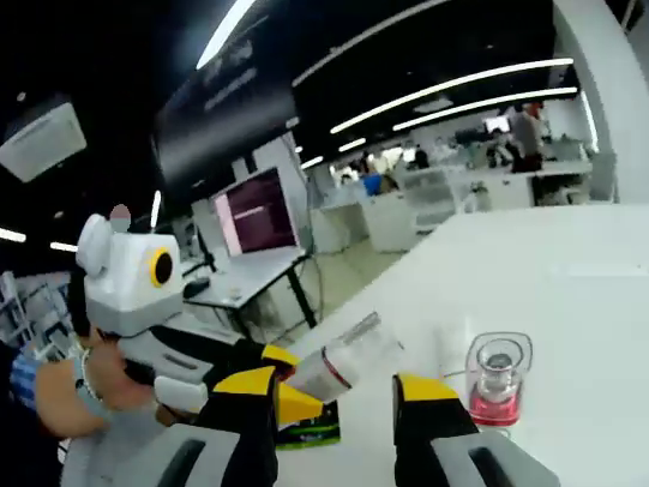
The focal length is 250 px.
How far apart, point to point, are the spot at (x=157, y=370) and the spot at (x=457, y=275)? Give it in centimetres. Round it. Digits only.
59
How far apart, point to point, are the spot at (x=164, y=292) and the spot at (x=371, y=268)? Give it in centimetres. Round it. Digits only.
289
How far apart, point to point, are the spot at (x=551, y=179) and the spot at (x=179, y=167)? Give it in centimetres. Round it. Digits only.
296
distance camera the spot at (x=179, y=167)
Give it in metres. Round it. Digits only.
0.74
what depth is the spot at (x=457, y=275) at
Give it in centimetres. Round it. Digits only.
54
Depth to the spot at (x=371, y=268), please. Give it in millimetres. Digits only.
2959
